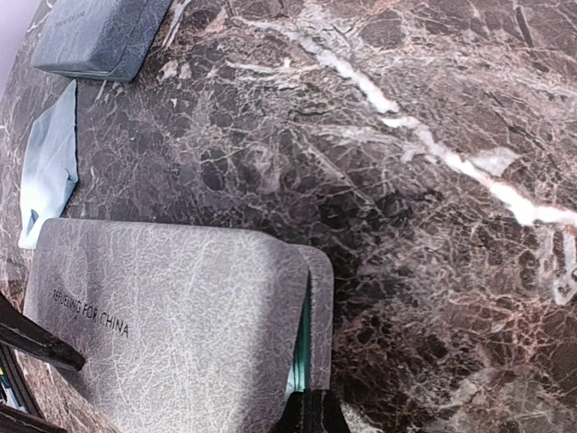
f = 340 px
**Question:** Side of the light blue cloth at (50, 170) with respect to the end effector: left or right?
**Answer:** Left.

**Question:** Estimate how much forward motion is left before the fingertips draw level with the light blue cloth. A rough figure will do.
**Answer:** Roughly 6 inches.

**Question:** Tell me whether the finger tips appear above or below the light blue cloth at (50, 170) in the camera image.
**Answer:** Below.

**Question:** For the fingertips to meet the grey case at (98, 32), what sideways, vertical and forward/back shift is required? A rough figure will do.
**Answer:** Left: 4 inches, up: 5 inches, forward: 4 inches.

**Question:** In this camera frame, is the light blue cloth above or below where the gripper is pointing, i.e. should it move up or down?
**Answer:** Up.

